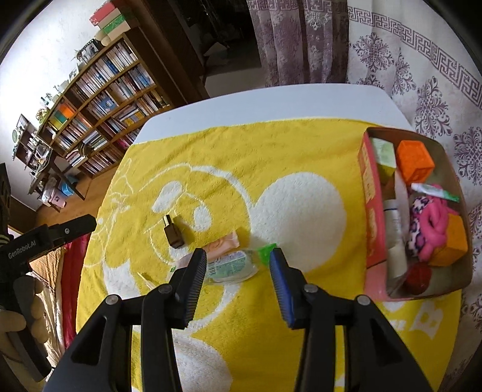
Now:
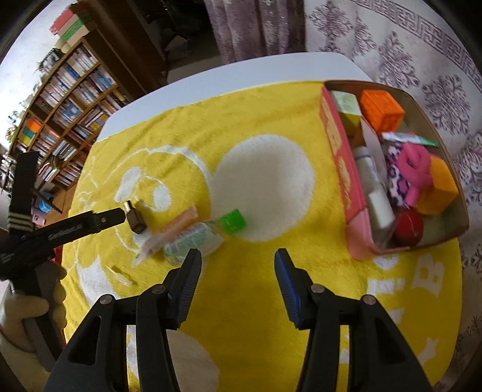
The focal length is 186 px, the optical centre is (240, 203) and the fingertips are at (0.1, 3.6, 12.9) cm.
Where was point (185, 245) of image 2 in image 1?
[224, 269]
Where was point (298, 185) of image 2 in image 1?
[330, 228]
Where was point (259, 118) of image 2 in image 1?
[302, 154]
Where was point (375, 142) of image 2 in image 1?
[404, 195]
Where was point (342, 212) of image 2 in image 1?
[364, 258]
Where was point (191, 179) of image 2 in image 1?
[232, 206]
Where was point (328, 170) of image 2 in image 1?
[358, 217]
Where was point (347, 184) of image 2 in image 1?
[373, 234]
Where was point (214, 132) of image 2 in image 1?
[258, 161]
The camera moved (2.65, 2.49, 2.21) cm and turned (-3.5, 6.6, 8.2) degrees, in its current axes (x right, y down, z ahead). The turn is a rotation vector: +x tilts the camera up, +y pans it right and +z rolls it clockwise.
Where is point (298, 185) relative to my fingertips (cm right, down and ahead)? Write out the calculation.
Match in image 1: (330, 228)
Lens distortion: small
Without the rotation = (330, 228) rotated by (3.5, -6.6, -8.2) degrees = (306, 205)
Shift in y = 205 - 185 = 20 px
Pixels from centre = 205 - 203 = 2 px
Depth = (focal length · move down - pixels from centre · move ahead) / shift = (186 · 2.49 - 2 · 2.21) / 20 = (463.14 - 4.42) / 20 = 458.72 / 20 = 22.9 cm
Right of the camera ≈ 7.4 cm
Down from the camera ≈ -2.3 cm
Offset = (right, down, depth) - fingertips = (7.4, -2.3, 22.9) - (0.1, 3.6, 12.9) = (7.3, -5.9, 10.0) cm
Between the fingers? no
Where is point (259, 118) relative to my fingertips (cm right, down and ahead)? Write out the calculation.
Match in image 1: (302, 154)
Lens distortion: too large to triangulate
Depth ≈ 28.5 cm
Right of the camera ≈ 3.2 cm
Down from the camera ≈ -14.1 cm
Offset = (right, down, depth) - fingertips = (3.2, -14.1, 28.5) - (0.1, 3.6, 12.9) = (3.1, -17.7, 15.6) cm
Between the fingers? no
